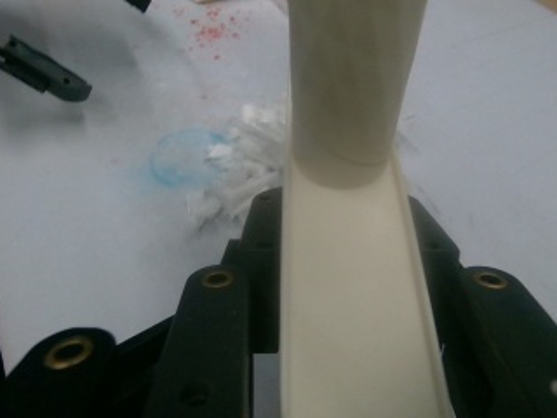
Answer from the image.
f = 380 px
camera-to-surface at (x=517, y=26) minus camera-to-brush at pixel (x=352, y=288) in inches? 10.1 inches
quick q: the surface at (x=399, y=232) under 8.1 inches from the cam? Write 1 for yes and 0 for no. 1
Which is further off, the surface at (x=429, y=230) or the surface at (x=86, y=157)? The surface at (x=86, y=157)
Estimate how far from the lens the surface at (x=197, y=187) is. Use inches. 8.0 inches
By how much does the camera's distance to the surface at (x=91, y=237) exceed its distance to the surface at (x=413, y=277) in inches? 4.2 inches
